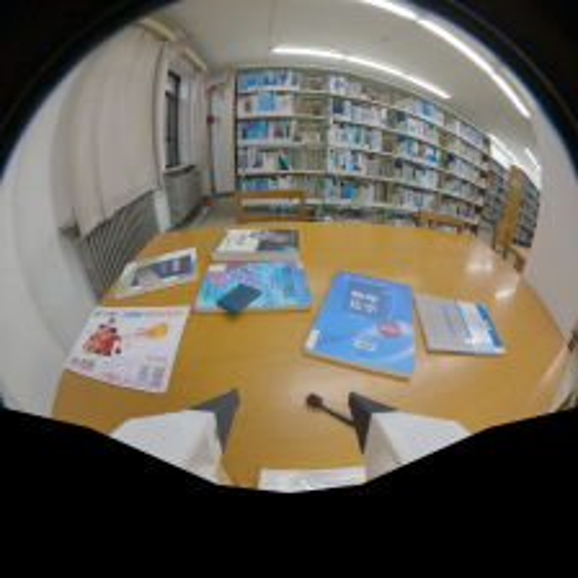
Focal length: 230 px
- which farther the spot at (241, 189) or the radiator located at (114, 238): the spot at (241, 189)
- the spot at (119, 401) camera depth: 0.27 metres
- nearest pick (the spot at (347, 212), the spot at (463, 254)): the spot at (463, 254)
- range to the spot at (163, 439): 0.06 metres
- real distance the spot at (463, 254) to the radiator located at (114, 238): 2.23 metres
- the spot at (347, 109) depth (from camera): 1.70 metres
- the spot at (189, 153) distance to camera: 3.03 metres
